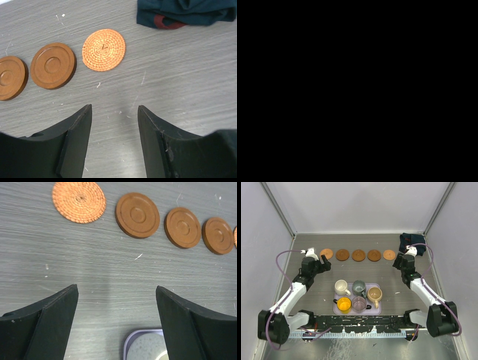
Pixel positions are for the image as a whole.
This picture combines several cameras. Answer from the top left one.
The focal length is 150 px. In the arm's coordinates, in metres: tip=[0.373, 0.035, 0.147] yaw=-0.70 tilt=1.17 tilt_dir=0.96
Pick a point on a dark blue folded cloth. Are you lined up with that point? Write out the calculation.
Dark blue folded cloth: pixel (185, 13)
Going straight down, the gripper lands at: (129, 119)
Error right in the image ~ 0.111 m
Error up in the image ~ 0.182 m
Image right, in the arm's axes = (cos(yaw), sin(yaw)) = (cos(-0.70), sin(-0.70)) = (0.765, -0.644)
Image up, in the arm's axes = (-sin(yaw), cos(yaw)) = (0.644, 0.765)
Move = error right * image right + error up * image up = 0.111 * (0.765, -0.644) + 0.182 * (0.644, 0.765) = (0.202, 0.068) m
Goal = tip + move = (0.373, 0.035) + (0.202, 0.068) = (0.575, 0.103) m
Length of the move = sqrt(0.202**2 + 0.068**2) = 0.213 m
Lined up (within 0.02 m)? 0.213 >= 0.02, so no
